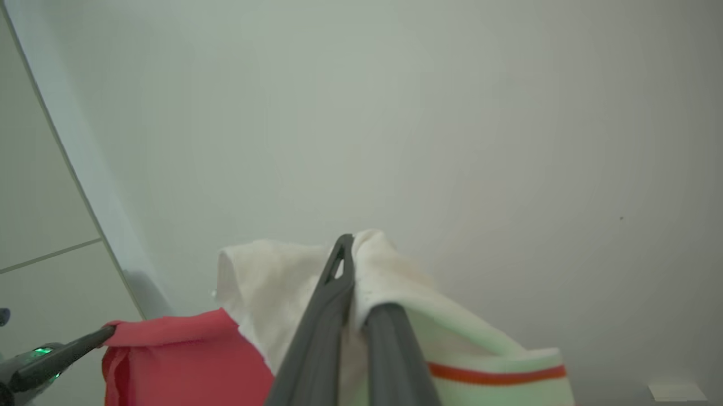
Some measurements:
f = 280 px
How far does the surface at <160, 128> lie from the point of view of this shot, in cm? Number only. 70.9
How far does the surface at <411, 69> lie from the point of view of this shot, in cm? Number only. 52.2
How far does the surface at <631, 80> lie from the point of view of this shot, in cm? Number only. 40.7
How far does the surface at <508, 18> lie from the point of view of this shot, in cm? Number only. 44.2
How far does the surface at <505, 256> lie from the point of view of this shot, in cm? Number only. 56.4
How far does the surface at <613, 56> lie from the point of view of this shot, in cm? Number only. 40.8
